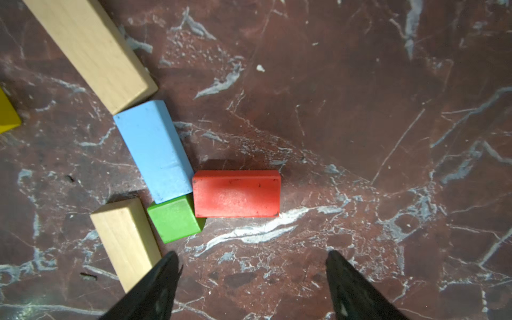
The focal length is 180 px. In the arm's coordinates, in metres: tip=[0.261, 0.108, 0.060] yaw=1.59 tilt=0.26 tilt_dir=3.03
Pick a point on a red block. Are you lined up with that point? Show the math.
Red block: pixel (232, 194)
Spot straight below the gripper: (251, 221)
Gap right in the picture ≈ -0.014 m
Gap up in the picture ≈ 0.019 m
Picture right, in the arm's axes = (cos(yaw), sin(yaw)) = (cos(1.59), sin(1.59)) = (-0.019, 1.000)
Picture up, in the arm's axes = (-sin(yaw), cos(yaw)) = (-1.000, -0.019)
Move = gap right * picture right + gap up * picture up = -0.014 * (-0.019, 1.000) + 0.019 * (-1.000, -0.019) = (-0.019, -0.014) m
Target = tip + move = (0.261, 0.108) + (-0.019, -0.014) = (0.242, 0.094) m
Distance to move = sqrt((-0.019)^2 + (-0.014)^2) = 0.024 m
Lined up (within 0.02 m)? 0.024 >= 0.02, so no
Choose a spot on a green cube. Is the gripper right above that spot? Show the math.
Green cube: pixel (176, 223)
Spot straight below the gripper: (251, 221)
Gap right in the picture ≈ -0.054 m
Gap up in the picture ≈ -0.003 m
Picture right, in the arm's axes = (cos(yaw), sin(yaw)) = (cos(1.59), sin(1.59)) = (-0.019, 1.000)
Picture up, in the arm's axes = (-sin(yaw), cos(yaw)) = (-1.000, -0.019)
Move = gap right * picture right + gap up * picture up = -0.054 * (-0.019, 1.000) + (-0.003) * (-1.000, -0.019) = (0.004, -0.054) m
Target = tip + move = (0.261, 0.108) + (0.004, -0.054) = (0.265, 0.054) m
Distance to move = sqrt(0.004^2 + (-0.054)^2) = 0.054 m
Lined up (within 0.02 m)? 0.054 >= 0.02, so no
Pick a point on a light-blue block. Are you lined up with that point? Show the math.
Light-blue block: pixel (144, 123)
Spot straight below the gripper: (251, 221)
Gap right in the picture ≈ -0.068 m
Gap up in the picture ≈ 0.064 m
Picture right, in the arm's axes = (cos(yaw), sin(yaw)) = (cos(1.59), sin(1.59)) = (-0.019, 1.000)
Picture up, in the arm's axes = (-sin(yaw), cos(yaw)) = (-1.000, -0.019)
Move = gap right * picture right + gap up * picture up = -0.068 * (-0.019, 1.000) + 0.064 * (-1.000, -0.019) = (-0.063, -0.069) m
Target = tip + move = (0.261, 0.108) + (-0.063, -0.069) = (0.198, 0.039) m
Distance to move = sqrt((-0.063)^2 + (-0.069)^2) = 0.093 m
Lined up (within 0.02 m)? 0.093 >= 0.02, so no
